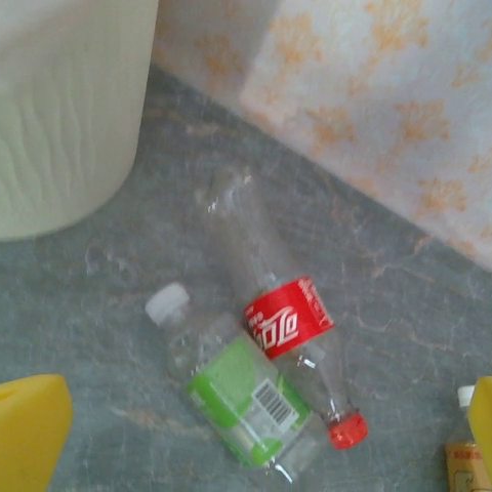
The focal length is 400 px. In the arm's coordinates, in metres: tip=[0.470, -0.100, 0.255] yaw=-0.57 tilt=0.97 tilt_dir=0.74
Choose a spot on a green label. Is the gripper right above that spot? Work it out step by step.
Green label: at (250, 404)
Going straight down, the gripper lands at: (161, 432)
Offset right in the picture ≈ 0.050 m
Offset up in the picture ≈ 0.016 m
Picture right, in the arm's axes = (cos(yaw), sin(yaw)) = (cos(-0.57), sin(-0.57)) = (0.842, -0.540)
Picture up, in the arm's axes = (-sin(yaw), cos(yaw)) = (0.540, 0.842)
Move = offset right × picture right + offset up × picture up = 0.050 × (0.842, -0.540) + 0.016 × (0.540, 0.842) = (0.051, -0.014) m
Target = tip + move = (0.470, -0.100) + (0.051, -0.014) = (0.521, -0.114) m
Distance to move = √(0.051² + (-0.014)²) = 0.053 m
Lined up (within 0.02 m)? 0.053 ≥ 0.02, so no
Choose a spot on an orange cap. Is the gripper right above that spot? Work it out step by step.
Orange cap: at (345, 435)
Going straight down, the gripper lands at: (161, 432)
Offset right in the picture ≈ 0.128 m
Offset up in the picture ≈ -0.003 m
Picture right, in the arm's axes = (cos(yaw), sin(yaw)) = (cos(-0.57), sin(-0.57)) = (0.842, -0.540)
Picture up, in the arm's axes = (-sin(yaw), cos(yaw)) = (0.540, 0.842)
Move = offset right × picture right + offset up × picture up = 0.128 × (0.842, -0.540) + (-0.003) × (0.540, 0.842) = (0.106, -0.072) m
Target = tip + move = (0.470, -0.100) + (0.106, -0.072) = (0.576, -0.172) m
Distance to move = √(0.106² + (-0.072)²) = 0.128 m
Lined up (within 0.02 m)? 0.128 ≥ 0.02, so no
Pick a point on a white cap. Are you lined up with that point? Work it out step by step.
White cap: at (172, 296)
Going straight down, the gripper lands at: (161, 432)
Offset right in the picture ≈ -0.006 m (measured in the arm's xy plane; from this camera angle, the point appears right of the landing spot)
Offset up in the picture ≈ 0.090 m
Picture right, in the arm's axes = (cos(yaw), sin(yaw)) = (cos(-0.57), sin(-0.57)) = (0.842, -0.540)
Picture up, in the arm's axes = (-sin(yaw), cos(yaw)) = (0.540, 0.842)
Move = offset right × picture right + offset up × picture up = -0.006 × (0.842, -0.540) + 0.090 × (0.540, 0.842) = (0.044, 0.079) m
Target = tip + move = (0.470, -0.100) + (0.044, 0.079) = (0.514, -0.021) m
Distance to move = √(0.044² + 0.079²) = 0.090 m
Lined up (within 0.02 m)? 0.090 ≥ 0.02, so no
